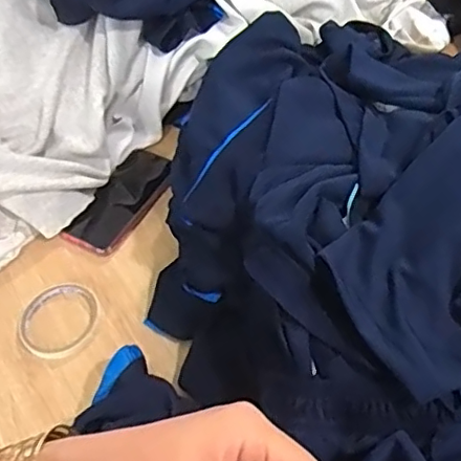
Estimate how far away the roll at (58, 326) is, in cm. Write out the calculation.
Endpoints: (18, 322), (97, 322)
True size ≈ 9.0 cm
Size in pixels = 97 - 18 = 79 px
Focal length ≈ 590 px
Depth = focal length × true size / size in pixels = 590 × 9.0 / 79 = 67.2 cm
